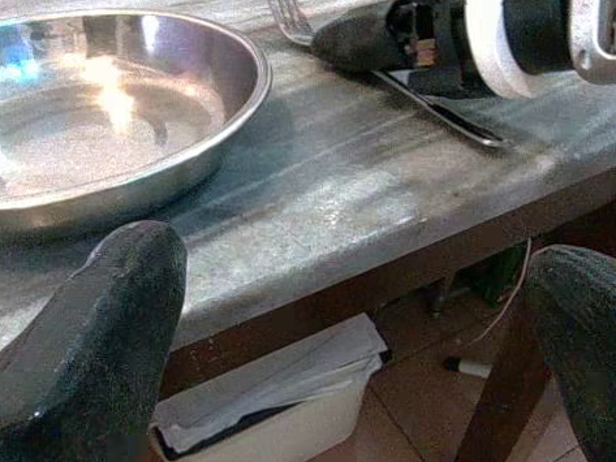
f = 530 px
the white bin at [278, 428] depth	72.3 cm.
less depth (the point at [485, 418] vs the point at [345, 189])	The point at [345, 189].
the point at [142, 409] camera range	8.0 cm.
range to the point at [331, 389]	72.1 cm.
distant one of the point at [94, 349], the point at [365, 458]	The point at [365, 458].
